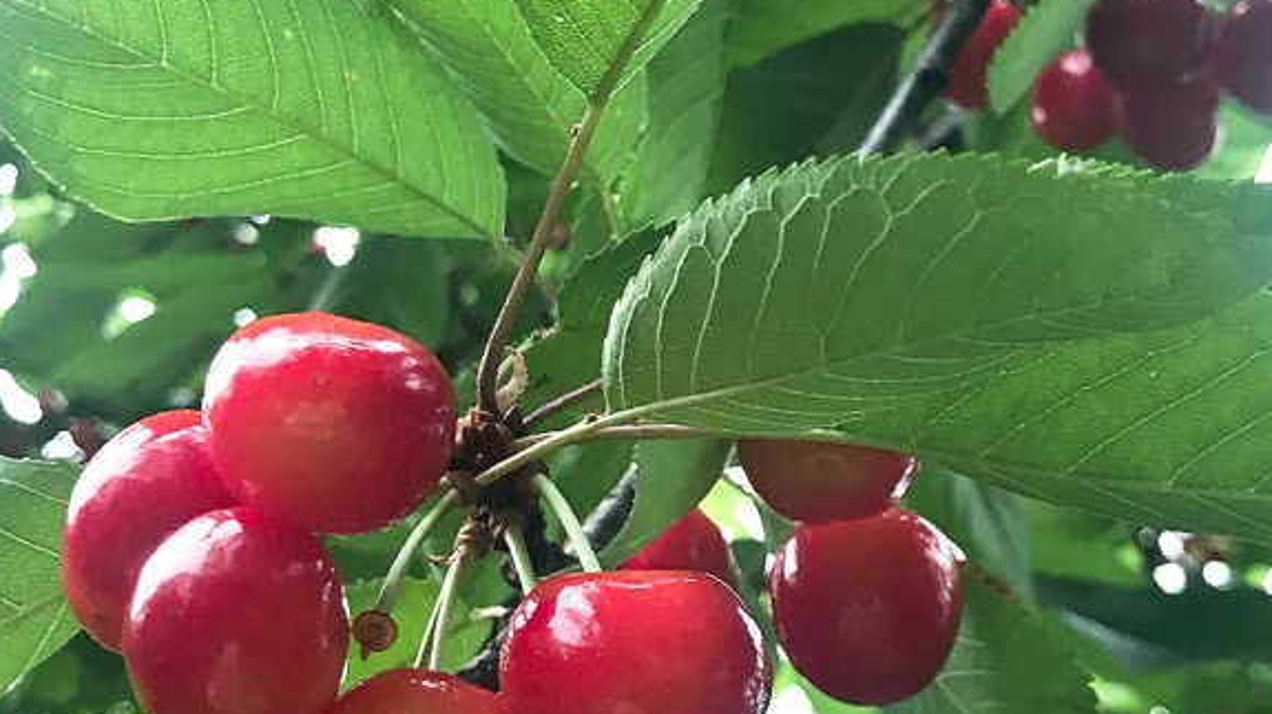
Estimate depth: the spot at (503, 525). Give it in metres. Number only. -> 0.250
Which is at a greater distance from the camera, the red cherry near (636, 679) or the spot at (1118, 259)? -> red cherry near (636, 679)
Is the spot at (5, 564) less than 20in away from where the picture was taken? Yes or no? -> Yes.
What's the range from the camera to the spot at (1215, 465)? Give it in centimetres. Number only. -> 21.9
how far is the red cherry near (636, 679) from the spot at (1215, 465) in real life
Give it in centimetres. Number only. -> 5.1
